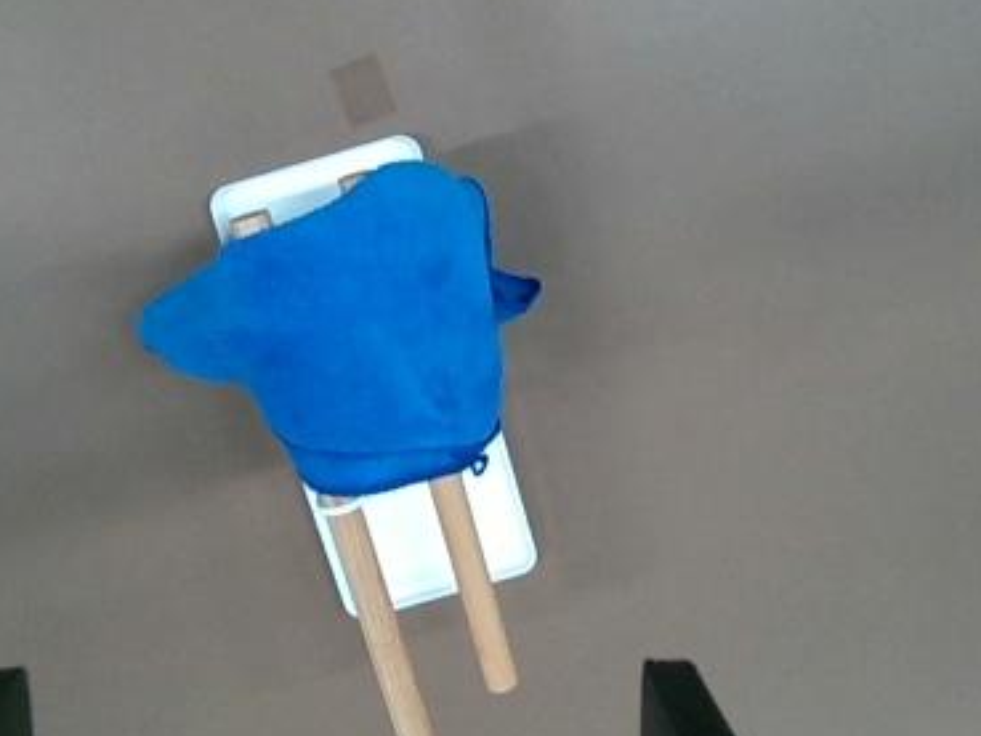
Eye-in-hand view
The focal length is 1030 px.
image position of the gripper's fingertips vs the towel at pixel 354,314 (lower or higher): Lower.
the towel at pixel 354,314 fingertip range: 8.7 inches.
